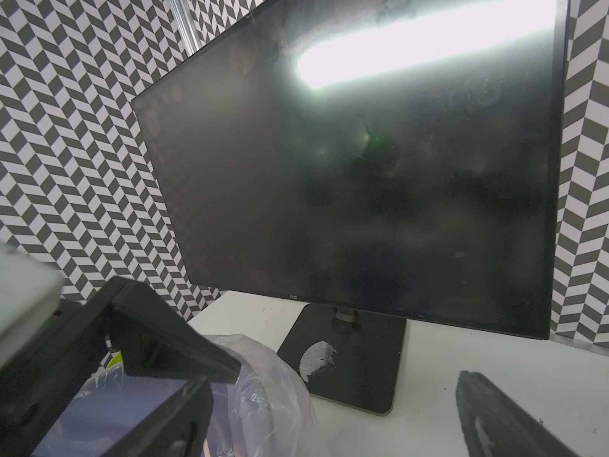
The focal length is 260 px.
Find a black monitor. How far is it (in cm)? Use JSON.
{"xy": [354, 135], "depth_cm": 26.8}
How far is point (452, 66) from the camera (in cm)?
20.9
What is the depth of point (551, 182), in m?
0.199
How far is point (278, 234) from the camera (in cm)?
37.0
